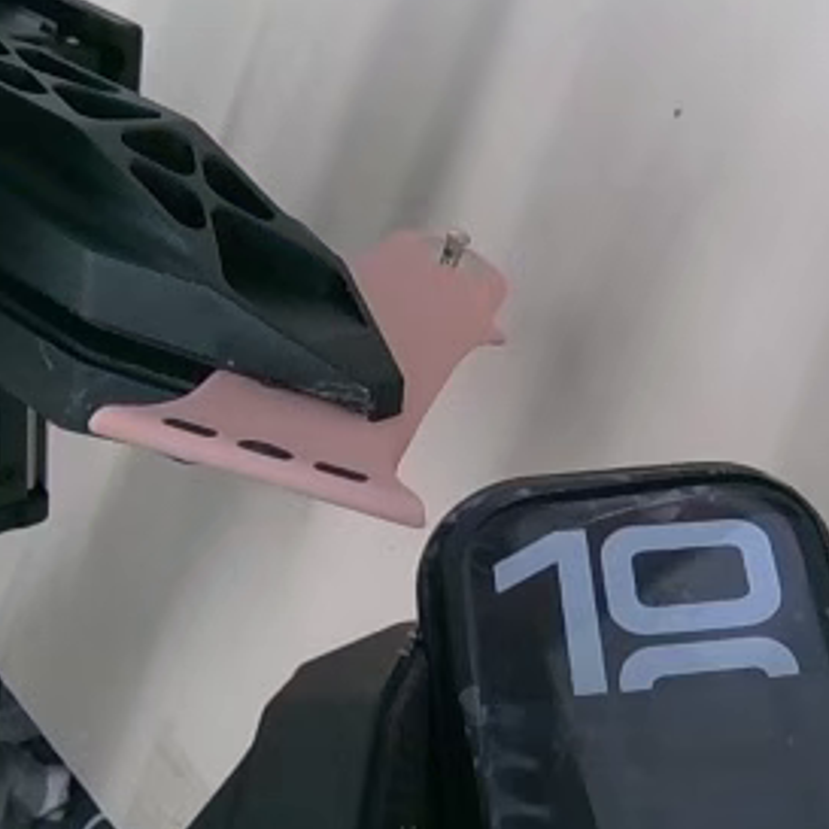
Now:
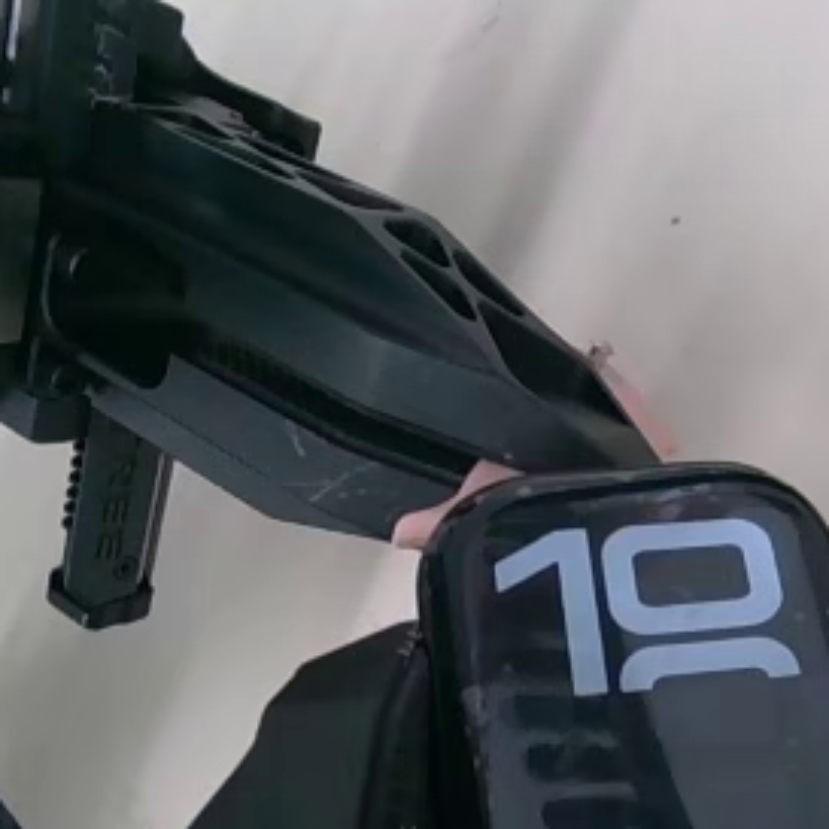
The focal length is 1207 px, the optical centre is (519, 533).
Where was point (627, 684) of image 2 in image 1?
moved
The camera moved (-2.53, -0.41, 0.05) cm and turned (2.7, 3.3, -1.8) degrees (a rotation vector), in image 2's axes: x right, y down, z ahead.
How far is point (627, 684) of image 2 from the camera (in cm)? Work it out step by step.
Same point in image 1: it moved, so can't triangulate
Depth ≈ 9.1 cm
